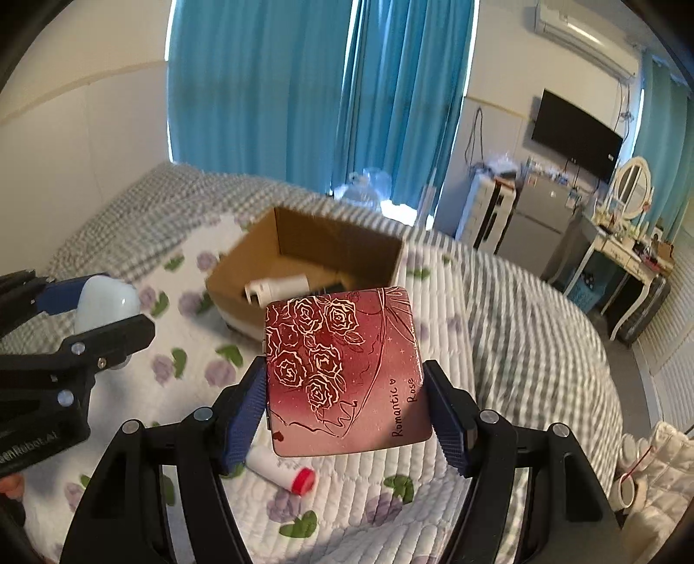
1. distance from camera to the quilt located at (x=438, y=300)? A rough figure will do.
45 cm
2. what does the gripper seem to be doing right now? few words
holding a flat item above the bed
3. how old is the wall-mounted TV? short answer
can't tell from the photo
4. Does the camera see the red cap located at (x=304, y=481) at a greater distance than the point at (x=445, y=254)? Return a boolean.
false
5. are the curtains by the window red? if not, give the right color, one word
Blue
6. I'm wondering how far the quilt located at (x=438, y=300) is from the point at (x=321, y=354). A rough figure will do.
38 cm
